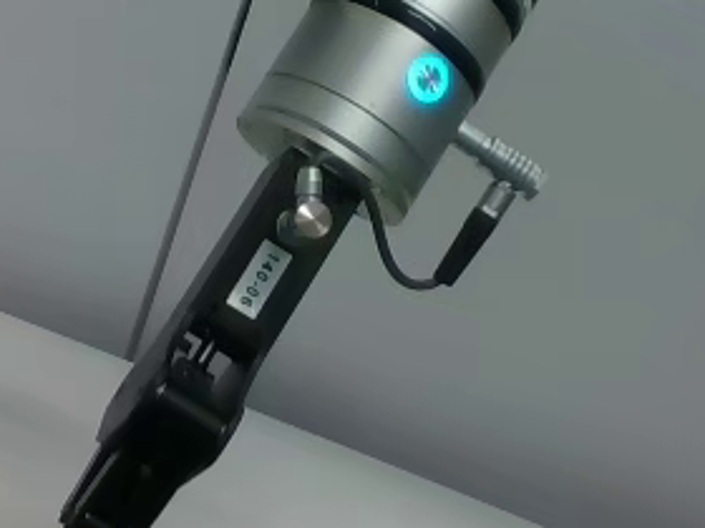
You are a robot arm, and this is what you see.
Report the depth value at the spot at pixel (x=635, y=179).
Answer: ~78.3 cm
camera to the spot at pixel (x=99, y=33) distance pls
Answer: ~82.2 cm
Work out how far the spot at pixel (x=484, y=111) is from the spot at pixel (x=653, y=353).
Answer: ~15.0 cm
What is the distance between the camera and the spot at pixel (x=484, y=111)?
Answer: ~79.1 cm
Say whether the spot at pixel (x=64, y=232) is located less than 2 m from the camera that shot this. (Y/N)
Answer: Y
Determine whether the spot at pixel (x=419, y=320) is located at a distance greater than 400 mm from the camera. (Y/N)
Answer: Y
